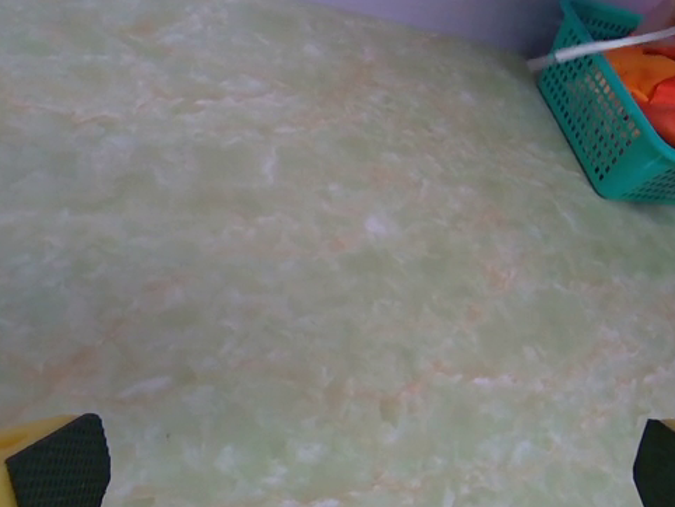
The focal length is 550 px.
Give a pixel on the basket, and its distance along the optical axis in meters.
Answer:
(602, 126), 0.571 meters

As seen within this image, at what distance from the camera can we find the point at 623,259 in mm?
553

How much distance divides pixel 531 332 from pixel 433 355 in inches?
4.02

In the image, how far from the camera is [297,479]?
325 millimetres

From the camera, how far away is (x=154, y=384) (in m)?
0.327

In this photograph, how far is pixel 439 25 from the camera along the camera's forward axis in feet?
2.183

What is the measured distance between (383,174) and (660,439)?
0.423 meters

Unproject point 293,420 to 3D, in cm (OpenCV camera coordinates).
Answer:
(-2.7, 10.3, 34.4)

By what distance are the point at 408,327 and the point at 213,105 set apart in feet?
0.808

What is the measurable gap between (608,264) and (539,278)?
3.97 inches

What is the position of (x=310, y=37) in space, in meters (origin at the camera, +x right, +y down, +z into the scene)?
(-0.028, -0.227, 0.573)

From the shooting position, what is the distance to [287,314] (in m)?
0.383

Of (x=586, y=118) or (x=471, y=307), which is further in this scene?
(x=586, y=118)

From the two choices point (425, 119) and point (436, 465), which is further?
point (425, 119)

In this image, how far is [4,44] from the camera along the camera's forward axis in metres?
0.427

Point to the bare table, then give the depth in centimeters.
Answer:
(265, 252), 40.5 centimeters

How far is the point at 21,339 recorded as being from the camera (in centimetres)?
31.6

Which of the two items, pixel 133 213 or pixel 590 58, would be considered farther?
pixel 590 58

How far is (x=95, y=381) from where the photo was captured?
12.49 inches
